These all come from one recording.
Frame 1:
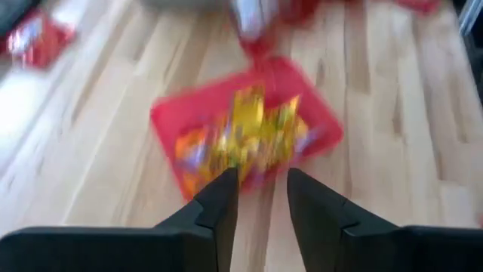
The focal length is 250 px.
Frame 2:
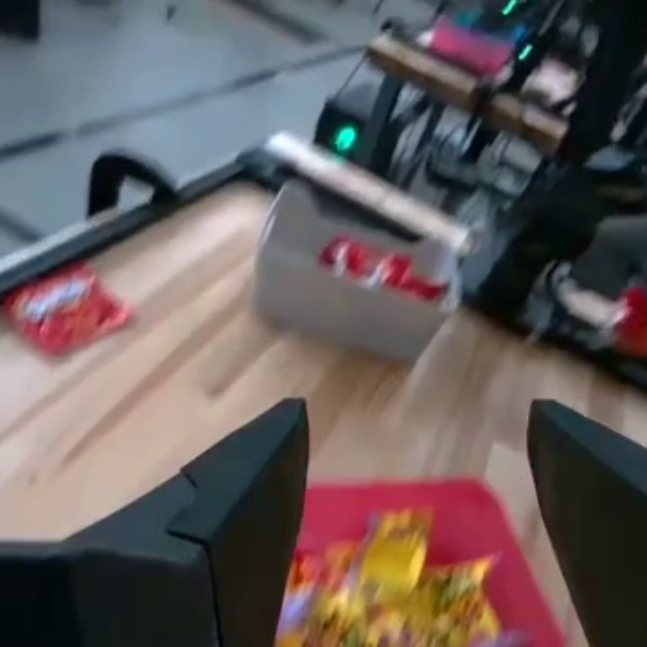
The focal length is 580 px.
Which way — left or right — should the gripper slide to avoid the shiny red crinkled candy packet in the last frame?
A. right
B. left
A
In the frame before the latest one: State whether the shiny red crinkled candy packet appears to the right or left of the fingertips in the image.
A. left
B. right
A
